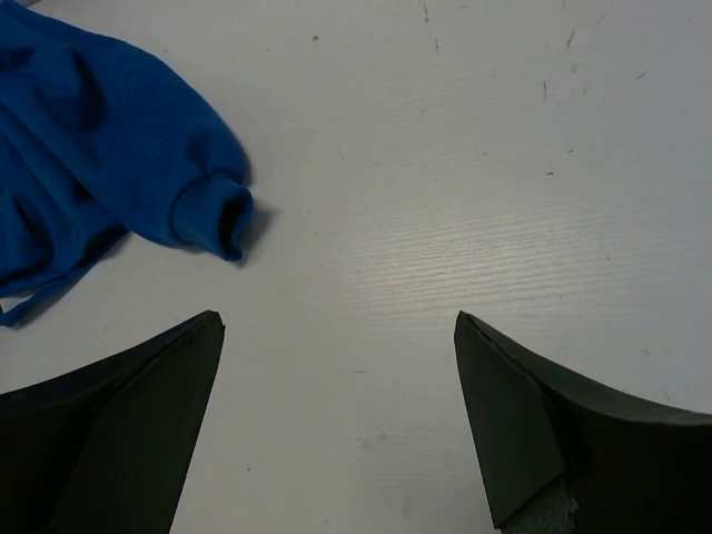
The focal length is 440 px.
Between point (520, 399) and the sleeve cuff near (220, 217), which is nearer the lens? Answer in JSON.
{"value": "point (520, 399)"}
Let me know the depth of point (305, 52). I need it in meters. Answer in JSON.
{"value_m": 0.433}
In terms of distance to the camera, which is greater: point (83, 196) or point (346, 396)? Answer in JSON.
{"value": "point (83, 196)"}
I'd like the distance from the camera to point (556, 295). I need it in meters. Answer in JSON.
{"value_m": 0.306}
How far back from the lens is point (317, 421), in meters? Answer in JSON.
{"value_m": 0.359}
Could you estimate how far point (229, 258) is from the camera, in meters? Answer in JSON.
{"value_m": 0.400}
